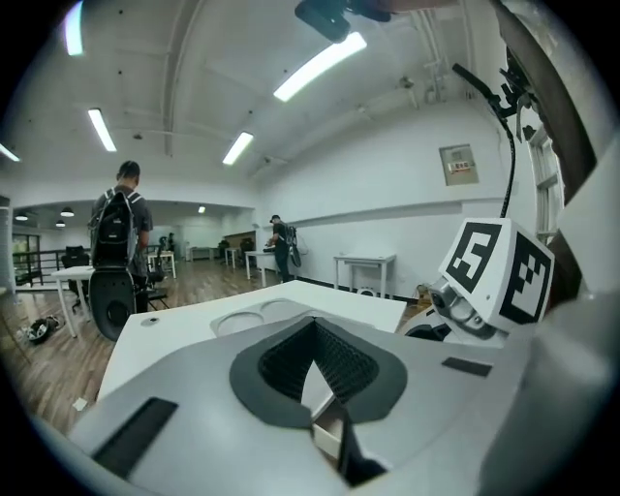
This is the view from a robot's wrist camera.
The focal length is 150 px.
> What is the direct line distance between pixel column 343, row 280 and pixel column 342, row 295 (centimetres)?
I'd say 226.6 centimetres.
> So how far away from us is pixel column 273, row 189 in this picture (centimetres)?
It's roughly 395.0 centimetres from the lens.
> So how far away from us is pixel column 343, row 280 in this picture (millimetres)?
2758 millimetres from the camera.
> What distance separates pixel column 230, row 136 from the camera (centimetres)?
It's about 250.3 centimetres away.
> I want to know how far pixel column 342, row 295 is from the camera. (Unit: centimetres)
About 59.1 centimetres from the camera.
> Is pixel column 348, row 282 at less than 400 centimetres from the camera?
yes
